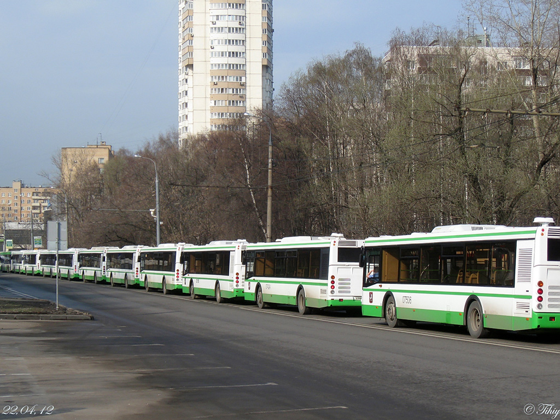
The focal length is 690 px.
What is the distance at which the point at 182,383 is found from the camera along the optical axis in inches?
404

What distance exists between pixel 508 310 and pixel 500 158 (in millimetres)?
15393

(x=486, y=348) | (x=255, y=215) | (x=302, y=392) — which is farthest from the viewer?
(x=255, y=215)

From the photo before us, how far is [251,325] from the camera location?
2064cm

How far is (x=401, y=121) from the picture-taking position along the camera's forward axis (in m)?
35.7

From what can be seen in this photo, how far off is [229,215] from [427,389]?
48.5 m

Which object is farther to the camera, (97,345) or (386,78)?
(386,78)

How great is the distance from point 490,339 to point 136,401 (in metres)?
10.8

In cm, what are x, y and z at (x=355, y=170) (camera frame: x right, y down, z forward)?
(466, -240, 4269)

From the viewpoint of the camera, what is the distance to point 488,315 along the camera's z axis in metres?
16.7

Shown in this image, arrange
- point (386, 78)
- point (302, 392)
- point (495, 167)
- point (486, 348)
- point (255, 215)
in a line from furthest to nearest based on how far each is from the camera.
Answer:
point (255, 215) > point (386, 78) > point (495, 167) > point (486, 348) > point (302, 392)

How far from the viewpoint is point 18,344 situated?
15.0m

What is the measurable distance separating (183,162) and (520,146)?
43.9 metres

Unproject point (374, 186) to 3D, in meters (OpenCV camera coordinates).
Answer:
(5.32, -1.31, 39.16)

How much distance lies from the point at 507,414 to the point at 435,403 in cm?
101

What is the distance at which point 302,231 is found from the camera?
53.0 m

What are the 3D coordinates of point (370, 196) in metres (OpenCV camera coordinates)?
(4.78, -0.74, 36.62)

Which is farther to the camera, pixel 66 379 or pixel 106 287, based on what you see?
pixel 106 287

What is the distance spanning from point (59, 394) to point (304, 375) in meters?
3.84

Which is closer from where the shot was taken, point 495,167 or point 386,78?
point 495,167

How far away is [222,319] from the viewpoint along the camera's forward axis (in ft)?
75.9

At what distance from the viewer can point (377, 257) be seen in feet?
71.8

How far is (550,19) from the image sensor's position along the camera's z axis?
3042cm
